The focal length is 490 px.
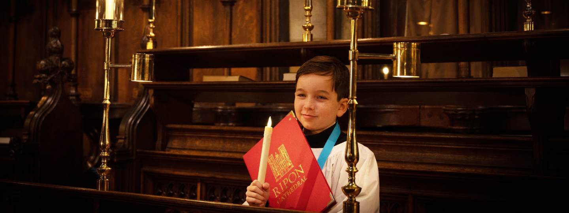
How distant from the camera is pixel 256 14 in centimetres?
545

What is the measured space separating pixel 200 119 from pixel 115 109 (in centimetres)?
91

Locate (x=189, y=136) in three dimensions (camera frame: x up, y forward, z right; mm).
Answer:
(-199, 3246, -633)

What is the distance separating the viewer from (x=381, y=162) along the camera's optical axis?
8.64 ft

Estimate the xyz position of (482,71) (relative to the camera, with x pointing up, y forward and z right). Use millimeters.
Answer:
(313, 4410, 1789)

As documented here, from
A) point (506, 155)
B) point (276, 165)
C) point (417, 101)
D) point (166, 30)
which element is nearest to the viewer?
point (276, 165)

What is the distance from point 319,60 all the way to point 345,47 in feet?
3.61

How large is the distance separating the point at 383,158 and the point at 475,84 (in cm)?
63

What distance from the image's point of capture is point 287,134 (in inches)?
59.5

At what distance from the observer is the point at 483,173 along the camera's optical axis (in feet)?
7.60

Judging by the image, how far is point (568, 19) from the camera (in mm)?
4168

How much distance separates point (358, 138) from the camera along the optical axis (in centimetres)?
268

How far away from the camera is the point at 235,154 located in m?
3.04

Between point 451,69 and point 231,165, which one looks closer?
point 231,165

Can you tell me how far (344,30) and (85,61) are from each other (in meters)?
3.48

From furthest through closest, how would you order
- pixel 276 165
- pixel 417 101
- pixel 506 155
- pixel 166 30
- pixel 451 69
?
1. pixel 166 30
2. pixel 451 69
3. pixel 417 101
4. pixel 506 155
5. pixel 276 165

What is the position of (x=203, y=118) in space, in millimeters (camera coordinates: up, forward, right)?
(-125, 5242, -869)

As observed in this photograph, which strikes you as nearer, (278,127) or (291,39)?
(278,127)

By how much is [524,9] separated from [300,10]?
85.3 inches

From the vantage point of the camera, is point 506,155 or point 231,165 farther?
point 231,165

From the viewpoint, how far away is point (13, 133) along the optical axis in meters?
5.77

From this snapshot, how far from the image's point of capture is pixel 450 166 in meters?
2.50

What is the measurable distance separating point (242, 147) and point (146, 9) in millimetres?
3411
